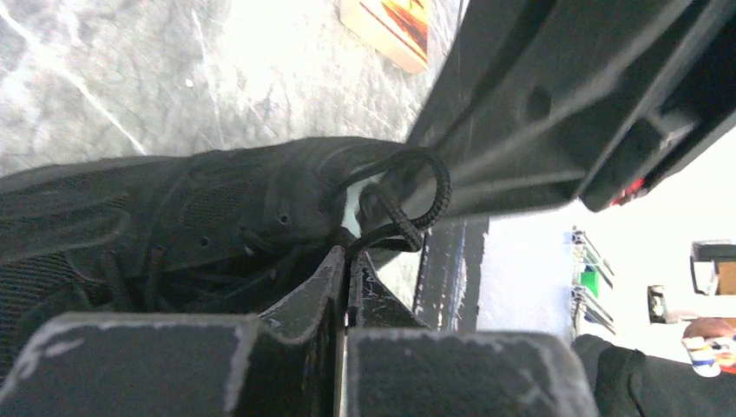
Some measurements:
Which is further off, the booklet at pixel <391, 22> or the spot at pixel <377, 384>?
booklet at pixel <391, 22>
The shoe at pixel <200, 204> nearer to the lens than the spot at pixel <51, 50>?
yes
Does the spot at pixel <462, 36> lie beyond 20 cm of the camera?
no
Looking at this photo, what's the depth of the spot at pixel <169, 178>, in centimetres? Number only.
15.2
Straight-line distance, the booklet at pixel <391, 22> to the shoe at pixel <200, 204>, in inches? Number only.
10.8
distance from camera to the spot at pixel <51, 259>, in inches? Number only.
4.6
